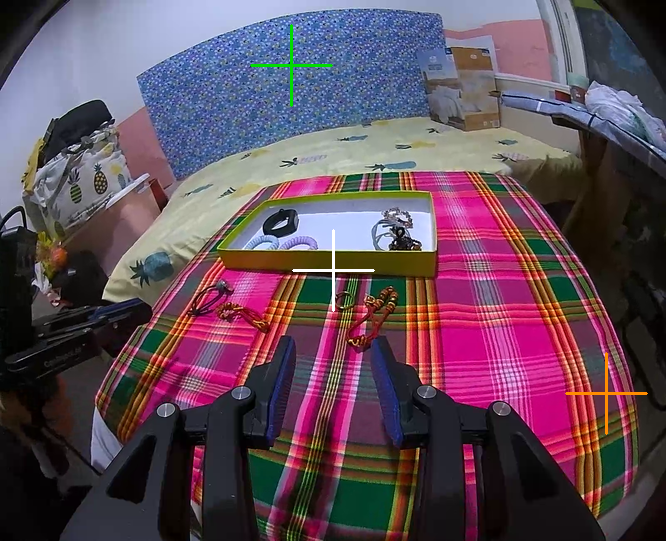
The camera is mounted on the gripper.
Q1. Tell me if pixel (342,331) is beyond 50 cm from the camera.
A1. No

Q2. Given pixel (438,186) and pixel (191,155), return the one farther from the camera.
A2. Pixel (191,155)

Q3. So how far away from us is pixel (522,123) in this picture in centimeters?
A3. Roughly 92.8 cm

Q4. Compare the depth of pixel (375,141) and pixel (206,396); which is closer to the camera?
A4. Pixel (206,396)

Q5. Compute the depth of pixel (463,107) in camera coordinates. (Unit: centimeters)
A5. Roughly 102.9 cm

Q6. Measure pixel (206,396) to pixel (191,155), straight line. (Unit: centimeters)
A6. Roughly 160.1 cm

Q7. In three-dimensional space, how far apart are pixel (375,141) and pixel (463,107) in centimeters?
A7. Roughly 59.2 cm

